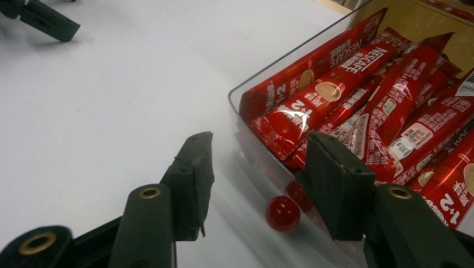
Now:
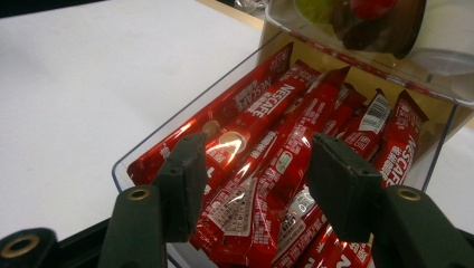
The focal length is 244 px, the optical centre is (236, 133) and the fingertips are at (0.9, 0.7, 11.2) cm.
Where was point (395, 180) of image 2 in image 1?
out of view
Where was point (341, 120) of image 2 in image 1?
[436, 85]
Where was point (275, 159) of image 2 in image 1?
[381, 102]
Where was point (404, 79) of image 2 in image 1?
out of view
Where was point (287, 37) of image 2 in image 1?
[383, 2]
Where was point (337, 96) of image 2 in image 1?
[436, 60]
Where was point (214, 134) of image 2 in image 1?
[309, 83]
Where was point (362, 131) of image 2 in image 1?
[460, 96]
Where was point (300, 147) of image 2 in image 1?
[402, 98]
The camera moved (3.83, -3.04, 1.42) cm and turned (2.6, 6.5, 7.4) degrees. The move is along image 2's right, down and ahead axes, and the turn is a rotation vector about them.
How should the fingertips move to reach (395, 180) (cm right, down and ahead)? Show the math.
Same point in image 1: out of view, so can't triangulate
Depth by eye ≈ 12.4 cm
Right of the camera = (x − centre x) × depth / focal length = (395 − 236) × 12.4 / 244 = 8.1 cm
Down from the camera = (y − centre y) × depth / focal length = (180 − 133) × 12.4 / 244 = 2.4 cm
Offset = (right, down, depth) − fingertips = (8.1, 2.4, 12.4) − (0.9, 0.7, 11.2) = (7.2, 1.7, 1.2) cm
Between the fingers? no
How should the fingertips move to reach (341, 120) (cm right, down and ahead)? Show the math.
Same point in image 1: (436, 85)
Lens distortion: small
Corrected for the turn = (436, 85) rotated by (-2.6, -6.5, -7.4) degrees = (386, 78)
Shift in x = 386 − 341 = 45 px
Pixels from centre = 386 − 236 = 150 px
Depth = (focal length × move right − pixels from centre × move ahead) / shift = (244 × 3.83 − 150 × 1.42) / 45 = (934.52 − 213) / 45 = 721.52 / 45 = 16.0 cm
Right of the camera = (x − centre x) × depth / focal length = (341 − 236) × 16.0 / 244 = 6.9 cm
Down from the camera = (y − centre y) × depth / focal length = (120 − 133) × 16.0 / 244 = -0.9 cm
Offset = (right, down, depth) − fingertips = (6.9, -0.9, 16.0) − (0.9, 0.7, 11.2) = (6.0, -1.6, 4.8) cm
Between the fingers? no
